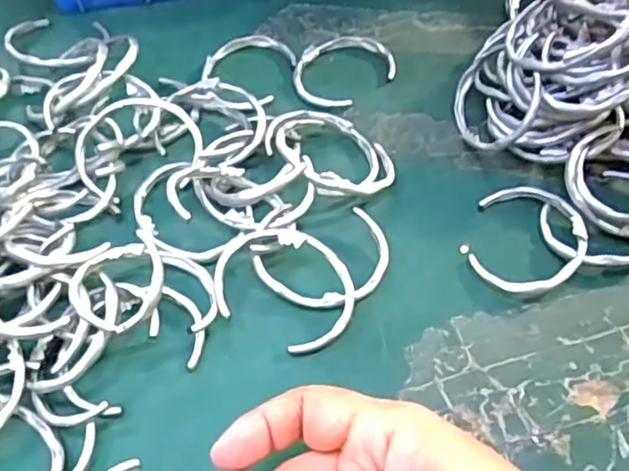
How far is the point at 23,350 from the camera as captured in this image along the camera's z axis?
0.285 meters

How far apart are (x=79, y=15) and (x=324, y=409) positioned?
35.0 cm

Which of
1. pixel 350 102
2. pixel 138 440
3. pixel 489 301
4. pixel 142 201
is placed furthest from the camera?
pixel 350 102

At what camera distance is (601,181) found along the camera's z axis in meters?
0.350

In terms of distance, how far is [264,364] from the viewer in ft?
0.960

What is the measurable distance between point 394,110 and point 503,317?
0.490ft

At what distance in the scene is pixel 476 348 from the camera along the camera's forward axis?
296 mm

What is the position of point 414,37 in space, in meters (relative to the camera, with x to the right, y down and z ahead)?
(0.068, -0.134, 0.428)

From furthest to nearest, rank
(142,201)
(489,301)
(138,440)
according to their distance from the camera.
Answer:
1. (142,201)
2. (489,301)
3. (138,440)

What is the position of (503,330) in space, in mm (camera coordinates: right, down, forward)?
(90, 45, 301)

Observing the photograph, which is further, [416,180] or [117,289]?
[416,180]

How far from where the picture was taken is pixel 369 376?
289 millimetres

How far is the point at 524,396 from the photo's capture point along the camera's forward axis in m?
0.281

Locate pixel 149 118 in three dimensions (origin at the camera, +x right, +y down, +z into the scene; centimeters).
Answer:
(-9.3, -6.7, 36.0)

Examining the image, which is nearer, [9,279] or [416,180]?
[9,279]

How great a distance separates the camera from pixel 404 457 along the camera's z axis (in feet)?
0.699

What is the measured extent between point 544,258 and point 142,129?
8.94 inches

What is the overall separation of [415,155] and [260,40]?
135mm

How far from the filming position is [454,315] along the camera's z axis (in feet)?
1.004

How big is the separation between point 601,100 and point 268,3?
245 mm

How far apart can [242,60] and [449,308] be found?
0.216 m

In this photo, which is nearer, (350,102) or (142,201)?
(142,201)

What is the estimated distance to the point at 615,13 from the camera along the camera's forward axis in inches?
12.48
